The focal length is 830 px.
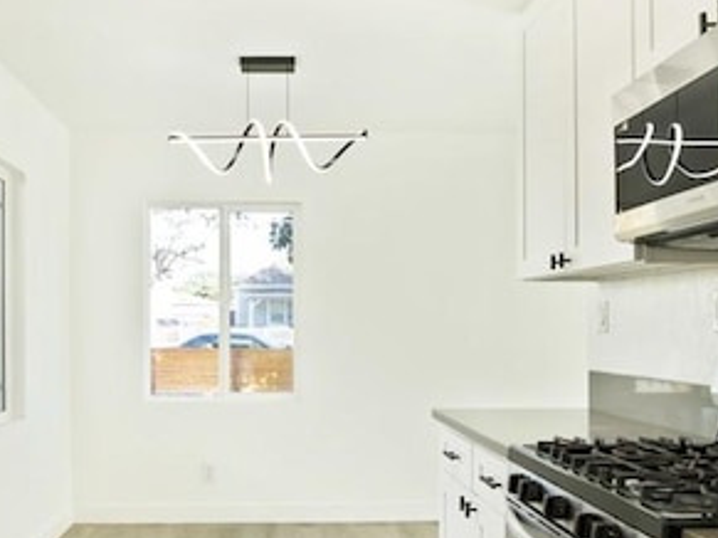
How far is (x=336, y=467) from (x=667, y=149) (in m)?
3.87

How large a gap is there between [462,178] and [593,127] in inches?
120

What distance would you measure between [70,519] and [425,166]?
10.6ft

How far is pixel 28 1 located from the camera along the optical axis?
3046 mm

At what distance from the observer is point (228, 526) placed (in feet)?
17.0

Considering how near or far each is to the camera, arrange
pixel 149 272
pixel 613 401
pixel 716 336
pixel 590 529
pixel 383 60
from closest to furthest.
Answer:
pixel 590 529 < pixel 716 336 < pixel 613 401 < pixel 383 60 < pixel 149 272

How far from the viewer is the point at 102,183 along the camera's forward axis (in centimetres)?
529

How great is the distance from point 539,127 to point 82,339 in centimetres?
345

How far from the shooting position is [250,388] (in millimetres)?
5429

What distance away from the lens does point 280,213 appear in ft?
18.0

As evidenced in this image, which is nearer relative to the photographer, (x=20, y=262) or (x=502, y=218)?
(x=20, y=262)

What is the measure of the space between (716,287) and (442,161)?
126 inches

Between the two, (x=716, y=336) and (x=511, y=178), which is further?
(x=511, y=178)

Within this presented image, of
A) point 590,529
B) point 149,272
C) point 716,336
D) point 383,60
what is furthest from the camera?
point 149,272

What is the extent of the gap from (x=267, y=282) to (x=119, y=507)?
1.73 metres

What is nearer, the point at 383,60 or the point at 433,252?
the point at 383,60

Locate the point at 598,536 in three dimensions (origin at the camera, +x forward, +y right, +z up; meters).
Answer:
(1.62, 0.45, -0.51)

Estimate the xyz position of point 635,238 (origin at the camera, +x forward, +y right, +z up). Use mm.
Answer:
(2194, 711, 80)

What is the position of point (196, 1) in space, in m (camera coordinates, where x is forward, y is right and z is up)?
(3.07, -0.61, 1.00)

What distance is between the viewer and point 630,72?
2263 millimetres

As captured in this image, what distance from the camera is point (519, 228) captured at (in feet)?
10.6

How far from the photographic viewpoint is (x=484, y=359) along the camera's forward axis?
5.52 m

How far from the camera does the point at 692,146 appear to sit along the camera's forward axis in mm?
1873
